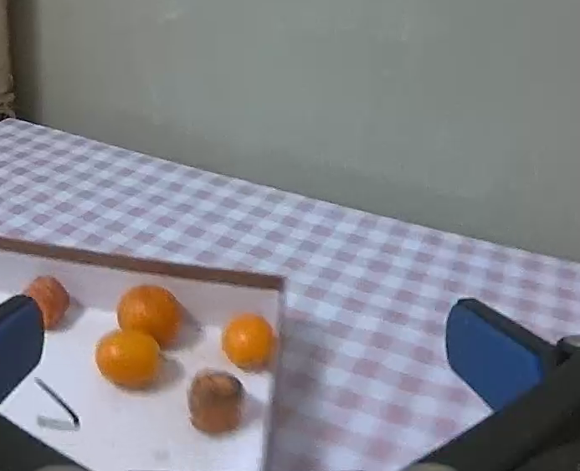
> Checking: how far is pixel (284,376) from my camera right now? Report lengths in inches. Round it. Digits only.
15
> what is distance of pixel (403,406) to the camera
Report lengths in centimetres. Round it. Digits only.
35
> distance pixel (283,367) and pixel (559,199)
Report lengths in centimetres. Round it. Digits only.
30
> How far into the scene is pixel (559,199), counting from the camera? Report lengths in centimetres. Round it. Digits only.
52
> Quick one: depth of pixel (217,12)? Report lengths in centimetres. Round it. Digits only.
59
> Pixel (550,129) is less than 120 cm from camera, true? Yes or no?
yes
